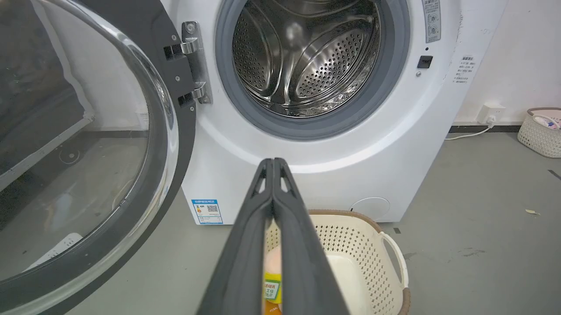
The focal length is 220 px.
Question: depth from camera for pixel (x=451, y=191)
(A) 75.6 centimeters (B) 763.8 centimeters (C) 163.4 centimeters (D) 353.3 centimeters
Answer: A

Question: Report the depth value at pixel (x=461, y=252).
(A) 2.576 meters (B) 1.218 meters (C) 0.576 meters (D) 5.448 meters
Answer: C

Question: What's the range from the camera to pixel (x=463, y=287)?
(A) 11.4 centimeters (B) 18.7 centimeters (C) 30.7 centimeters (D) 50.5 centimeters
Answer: D

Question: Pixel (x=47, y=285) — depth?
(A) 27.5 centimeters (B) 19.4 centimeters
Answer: B

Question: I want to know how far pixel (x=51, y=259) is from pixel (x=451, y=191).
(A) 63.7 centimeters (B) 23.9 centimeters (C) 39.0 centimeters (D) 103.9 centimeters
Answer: D

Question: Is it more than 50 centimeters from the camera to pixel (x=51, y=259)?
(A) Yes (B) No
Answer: B

